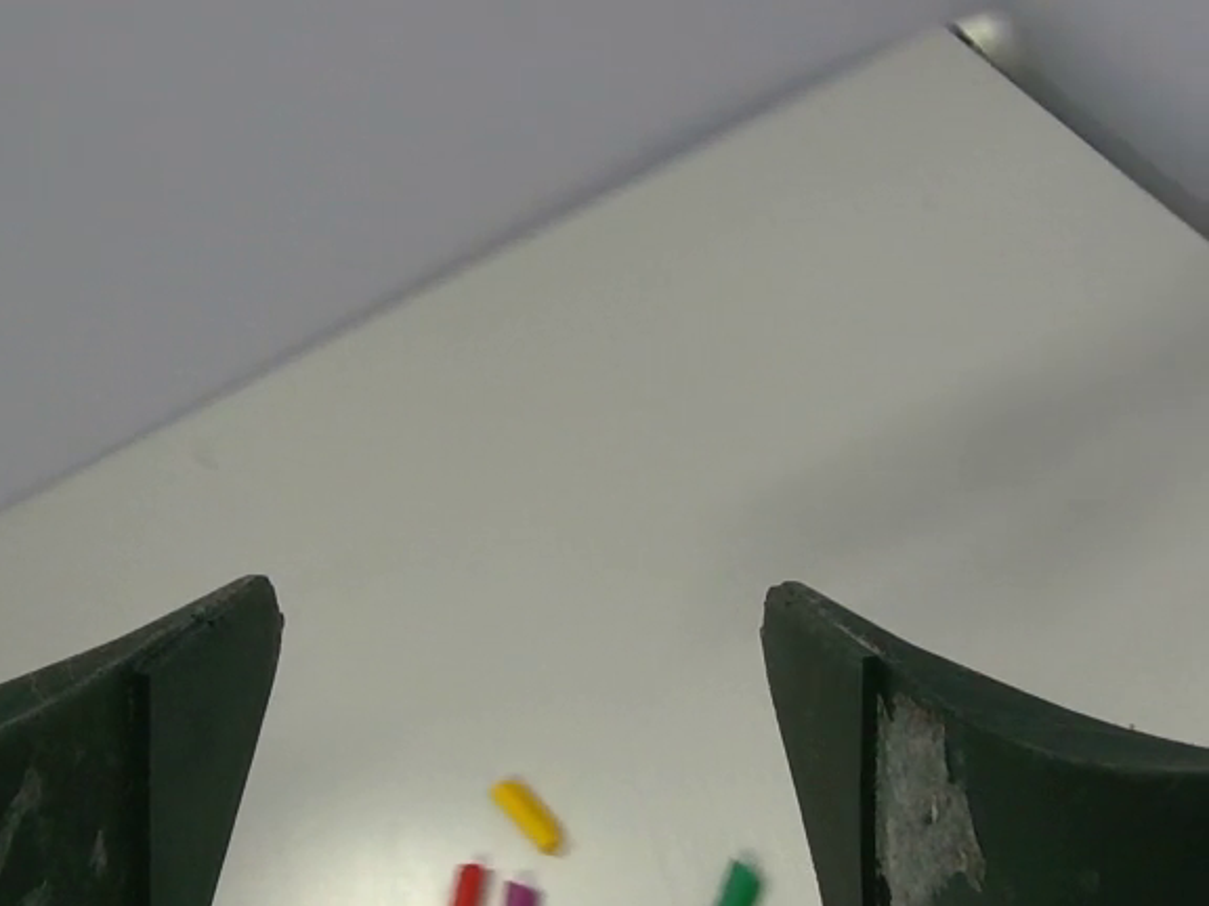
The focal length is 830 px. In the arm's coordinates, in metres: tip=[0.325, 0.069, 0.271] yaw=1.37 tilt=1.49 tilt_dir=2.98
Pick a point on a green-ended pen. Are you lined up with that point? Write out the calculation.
Green-ended pen: at (739, 890)
Going straight down, the gripper lands at: (795, 853)
Gap right in the picture ≈ -0.023 m
Gap up in the picture ≈ -0.014 m
Picture right, in the arm's axes = (cos(yaw), sin(yaw)) = (cos(1.37), sin(1.37)) = (0.199, 0.980)
Picture up, in the arm's axes = (-sin(yaw), cos(yaw)) = (-0.980, 0.199)
Move = gap right * picture right + gap up * picture up = -0.023 * (0.199, 0.980) + (-0.014) * (-0.980, 0.199) = (0.009, -0.025) m
Goal = tip + move = (0.325, 0.069) + (0.009, -0.025) = (0.334, 0.044) m
Distance to move = sqrt(0.009^2 + (-0.025)^2) = 0.027 m
Lined up (within 0.02 m)? 0.027 >= 0.02, so no
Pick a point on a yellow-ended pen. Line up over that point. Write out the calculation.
Yellow-ended pen: at (511, 795)
Going straight down, the gripper lands at: (795, 853)
Gap right in the picture ≈ -0.128 m
Gap up in the picture ≈ 0.033 m
Picture right, in the arm's axes = (cos(yaw), sin(yaw)) = (cos(1.37), sin(1.37)) = (0.199, 0.980)
Picture up, in the arm's axes = (-sin(yaw), cos(yaw)) = (-0.980, 0.199)
Move = gap right * picture right + gap up * picture up = -0.128 * (0.199, 0.980) + 0.033 * (-0.980, 0.199) = (-0.058, -0.119) m
Goal = tip + move = (0.325, 0.069) + (-0.058, -0.119) = (0.267, -0.050) m
Distance to move = sqrt((-0.058)^2 + (-0.119)^2) = 0.132 m
Lined up to begin with (within 0.02 m)? 0.132 >= 0.02, so no
